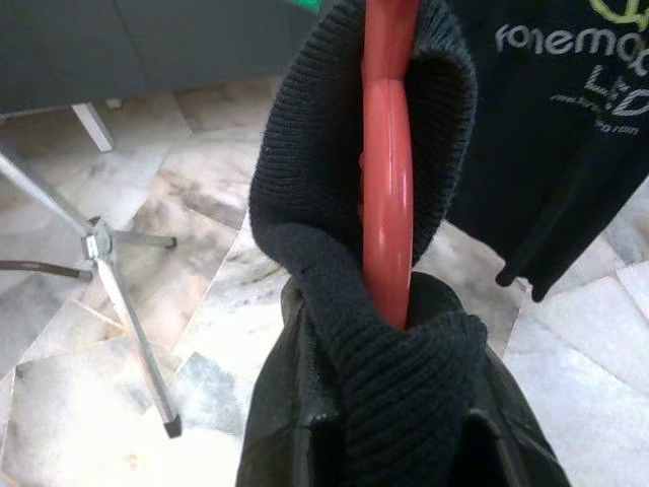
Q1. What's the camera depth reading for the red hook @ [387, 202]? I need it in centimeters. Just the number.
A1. 6.7

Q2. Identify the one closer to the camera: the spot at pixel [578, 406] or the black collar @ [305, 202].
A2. black collar @ [305, 202]

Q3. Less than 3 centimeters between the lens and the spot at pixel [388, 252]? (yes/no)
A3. No.

